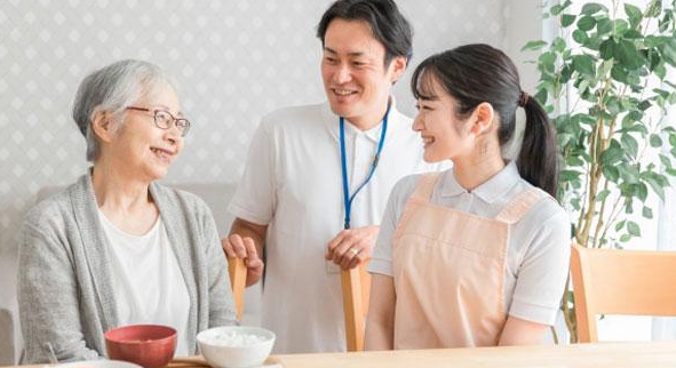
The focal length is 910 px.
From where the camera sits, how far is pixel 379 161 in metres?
2.38

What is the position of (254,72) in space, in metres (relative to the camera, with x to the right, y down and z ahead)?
(-0.37, -0.50, 4.04)

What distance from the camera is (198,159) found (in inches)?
158

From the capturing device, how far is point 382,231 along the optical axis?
1.98m

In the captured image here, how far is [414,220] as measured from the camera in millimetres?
1905

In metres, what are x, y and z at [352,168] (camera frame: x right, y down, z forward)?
(0.04, -0.04, 2.37)

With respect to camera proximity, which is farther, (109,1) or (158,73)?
(109,1)

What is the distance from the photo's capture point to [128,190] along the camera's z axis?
6.26 feet

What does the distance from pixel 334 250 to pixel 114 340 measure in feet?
2.46

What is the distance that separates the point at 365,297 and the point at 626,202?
4.59 feet

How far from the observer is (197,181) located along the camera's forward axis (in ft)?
13.2

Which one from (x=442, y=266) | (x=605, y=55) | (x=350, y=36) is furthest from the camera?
(x=605, y=55)

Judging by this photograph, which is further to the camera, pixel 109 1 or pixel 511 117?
pixel 109 1

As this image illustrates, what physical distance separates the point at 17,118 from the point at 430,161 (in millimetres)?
2497

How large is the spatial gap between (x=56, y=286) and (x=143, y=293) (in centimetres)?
19

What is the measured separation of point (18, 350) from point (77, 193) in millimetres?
1199

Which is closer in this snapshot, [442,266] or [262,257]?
[442,266]

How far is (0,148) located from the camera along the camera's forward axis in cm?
384

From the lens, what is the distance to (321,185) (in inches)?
93.3

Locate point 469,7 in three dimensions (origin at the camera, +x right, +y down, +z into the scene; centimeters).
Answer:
(61, -82, 422)

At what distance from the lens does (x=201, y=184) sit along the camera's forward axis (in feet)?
12.5

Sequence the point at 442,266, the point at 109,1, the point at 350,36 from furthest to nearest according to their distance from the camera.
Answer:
the point at 109,1
the point at 350,36
the point at 442,266

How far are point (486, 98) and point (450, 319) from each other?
456 mm
